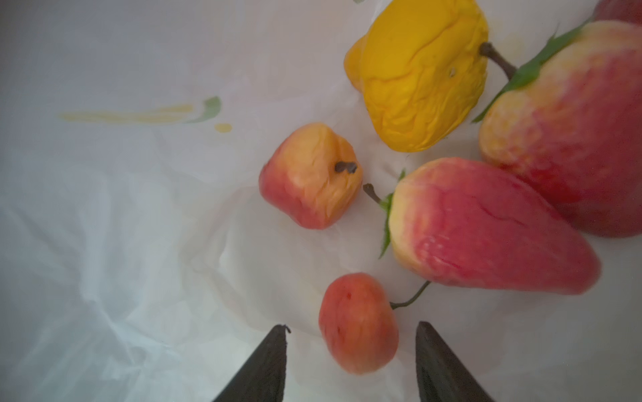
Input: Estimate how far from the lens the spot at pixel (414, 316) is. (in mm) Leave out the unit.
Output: 123
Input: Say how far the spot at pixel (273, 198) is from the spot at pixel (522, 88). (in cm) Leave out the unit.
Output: 12.6
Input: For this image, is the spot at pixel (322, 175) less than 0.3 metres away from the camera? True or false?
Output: True.
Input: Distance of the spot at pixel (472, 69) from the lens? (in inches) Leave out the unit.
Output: 4.1
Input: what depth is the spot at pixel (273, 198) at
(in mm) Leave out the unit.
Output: 138
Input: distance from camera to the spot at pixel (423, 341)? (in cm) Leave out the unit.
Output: 8.1
